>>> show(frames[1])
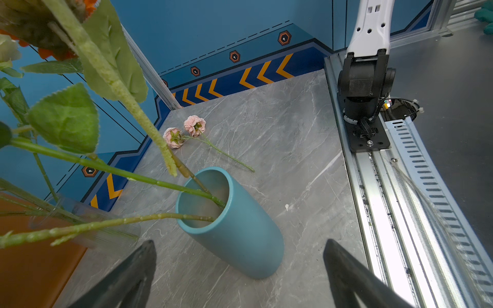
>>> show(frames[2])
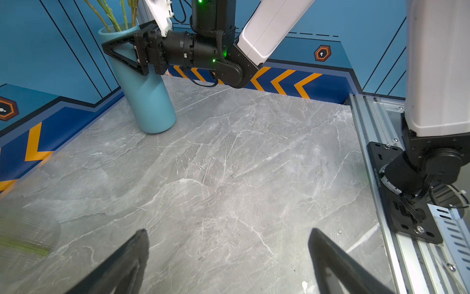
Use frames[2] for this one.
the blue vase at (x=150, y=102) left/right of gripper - left
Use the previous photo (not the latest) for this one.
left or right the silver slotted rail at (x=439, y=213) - right
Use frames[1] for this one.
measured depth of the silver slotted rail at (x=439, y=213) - 26.7 cm
